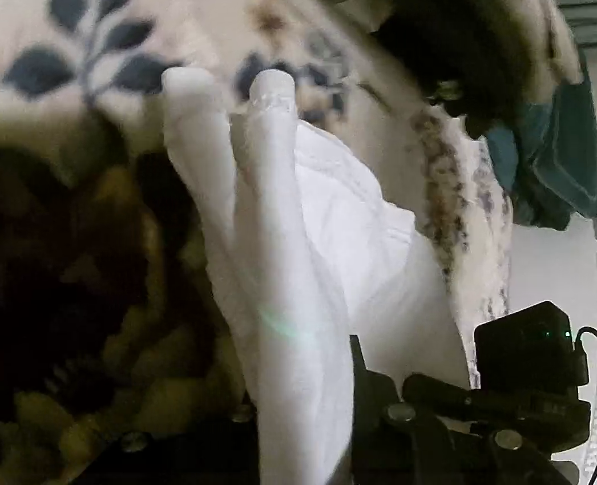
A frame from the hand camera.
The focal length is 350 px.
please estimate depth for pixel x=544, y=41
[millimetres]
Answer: 175 millimetres
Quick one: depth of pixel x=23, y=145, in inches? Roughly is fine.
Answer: 3 inches
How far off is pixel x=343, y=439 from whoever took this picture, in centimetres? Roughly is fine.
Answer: 7 centimetres
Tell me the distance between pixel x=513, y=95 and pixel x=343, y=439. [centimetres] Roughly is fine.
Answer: 25 centimetres
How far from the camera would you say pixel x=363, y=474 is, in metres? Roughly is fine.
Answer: 0.07 metres
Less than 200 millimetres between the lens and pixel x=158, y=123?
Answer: yes
